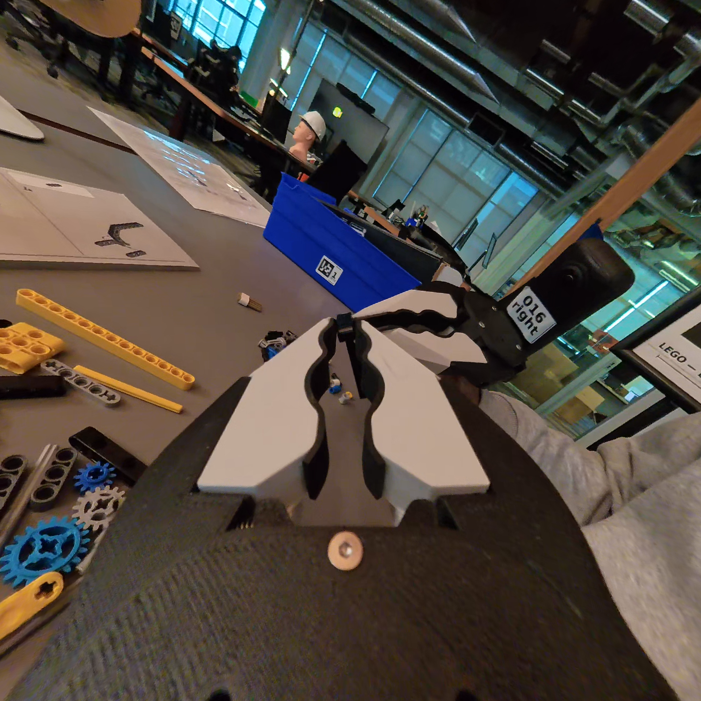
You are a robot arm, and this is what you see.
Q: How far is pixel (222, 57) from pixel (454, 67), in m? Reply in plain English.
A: I get 3.85 metres.
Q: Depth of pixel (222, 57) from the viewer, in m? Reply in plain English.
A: Looks like 1.88 metres.
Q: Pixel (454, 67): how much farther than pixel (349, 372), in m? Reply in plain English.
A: About 3.82 metres further away.
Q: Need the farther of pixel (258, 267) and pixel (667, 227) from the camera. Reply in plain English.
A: Pixel (667, 227) sits farther back.
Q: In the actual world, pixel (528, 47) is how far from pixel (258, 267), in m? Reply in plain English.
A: I'd say 5.06 metres.
